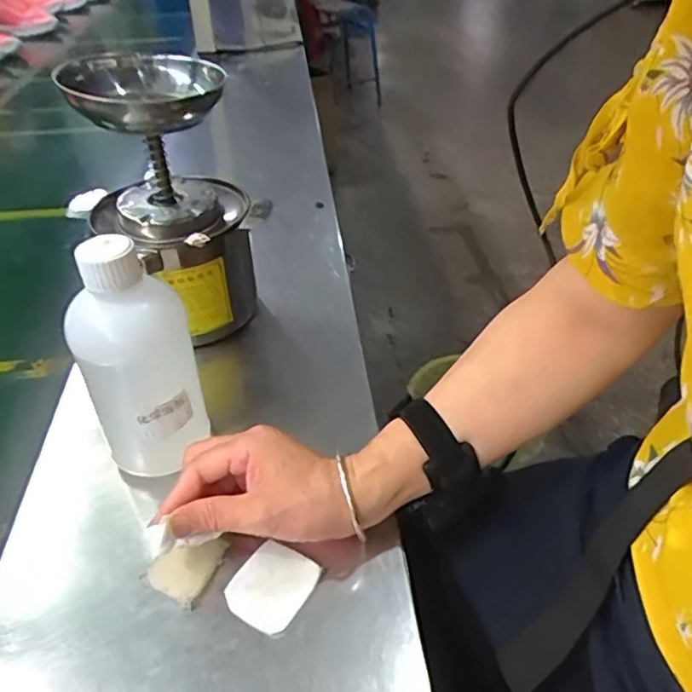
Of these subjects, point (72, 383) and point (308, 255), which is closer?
point (72, 383)

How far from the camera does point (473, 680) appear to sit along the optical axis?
0.38 meters

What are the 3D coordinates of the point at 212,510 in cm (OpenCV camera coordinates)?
(-8.1, 10.0, 35.7)

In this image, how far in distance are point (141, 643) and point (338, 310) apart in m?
1.04

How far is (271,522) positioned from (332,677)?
0.09 m

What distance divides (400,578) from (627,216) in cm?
25.6

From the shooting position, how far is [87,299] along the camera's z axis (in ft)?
1.20

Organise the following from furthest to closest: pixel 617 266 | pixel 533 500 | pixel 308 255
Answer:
pixel 308 255
pixel 533 500
pixel 617 266

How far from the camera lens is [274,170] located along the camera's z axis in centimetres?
128.7

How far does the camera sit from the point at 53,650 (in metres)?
0.34

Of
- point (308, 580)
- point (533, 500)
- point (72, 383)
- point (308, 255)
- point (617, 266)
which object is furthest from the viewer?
point (308, 255)

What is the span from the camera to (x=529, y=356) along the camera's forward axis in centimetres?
37.4

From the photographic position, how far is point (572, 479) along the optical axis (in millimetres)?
439

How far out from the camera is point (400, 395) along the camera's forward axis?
1690 millimetres

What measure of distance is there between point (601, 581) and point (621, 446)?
0.13m

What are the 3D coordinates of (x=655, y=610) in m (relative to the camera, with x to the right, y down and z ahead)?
(0.158, 0.135, 0.302)

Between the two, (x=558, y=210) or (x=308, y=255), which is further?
(x=308, y=255)

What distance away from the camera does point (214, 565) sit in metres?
0.38

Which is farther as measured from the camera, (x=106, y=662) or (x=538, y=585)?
(x=538, y=585)

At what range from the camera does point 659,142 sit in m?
0.27

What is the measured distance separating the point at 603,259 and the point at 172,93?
38.4 centimetres

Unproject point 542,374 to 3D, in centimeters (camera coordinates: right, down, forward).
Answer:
(12.4, 1.8, 37.4)

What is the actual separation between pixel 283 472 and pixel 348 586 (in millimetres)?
88
